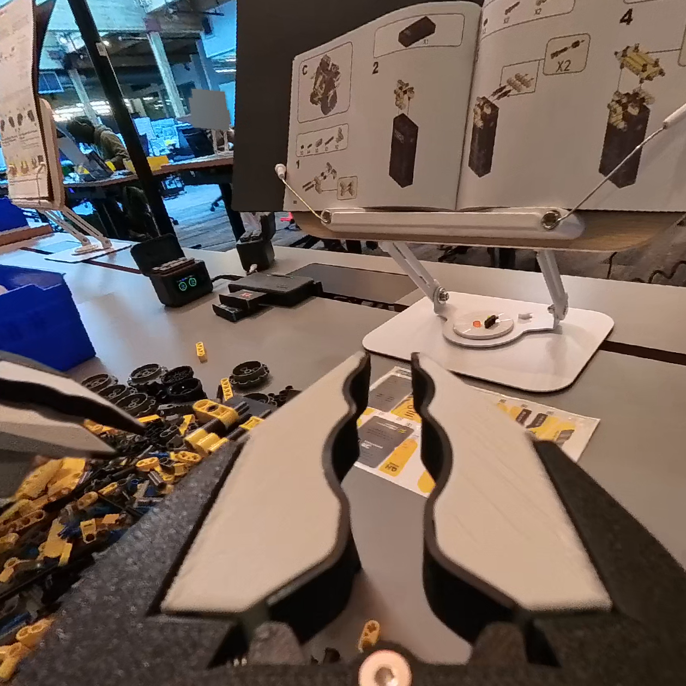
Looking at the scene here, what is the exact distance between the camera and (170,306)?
71.6cm

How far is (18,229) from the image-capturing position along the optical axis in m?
1.88

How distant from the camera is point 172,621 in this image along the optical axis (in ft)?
0.20

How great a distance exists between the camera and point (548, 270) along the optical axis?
0.35 meters

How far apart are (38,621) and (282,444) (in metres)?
0.24

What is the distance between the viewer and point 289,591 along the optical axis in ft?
0.20

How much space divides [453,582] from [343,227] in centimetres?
35.5

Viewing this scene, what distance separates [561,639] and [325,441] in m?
0.06

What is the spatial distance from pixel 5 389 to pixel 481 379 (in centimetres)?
34.3

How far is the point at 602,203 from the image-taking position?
0.26 m

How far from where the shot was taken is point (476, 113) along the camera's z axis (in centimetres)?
30.9

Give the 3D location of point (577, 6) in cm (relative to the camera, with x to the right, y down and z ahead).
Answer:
(13.6, -18.9, 26.4)

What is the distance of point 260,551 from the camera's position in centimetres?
7.0

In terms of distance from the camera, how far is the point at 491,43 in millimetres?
299

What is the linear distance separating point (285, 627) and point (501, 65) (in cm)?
33.6

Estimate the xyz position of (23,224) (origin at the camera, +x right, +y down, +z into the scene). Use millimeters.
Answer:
(-1214, -427, 1960)

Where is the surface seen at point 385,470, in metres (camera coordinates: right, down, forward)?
(0.031, 0.093, 0.300)
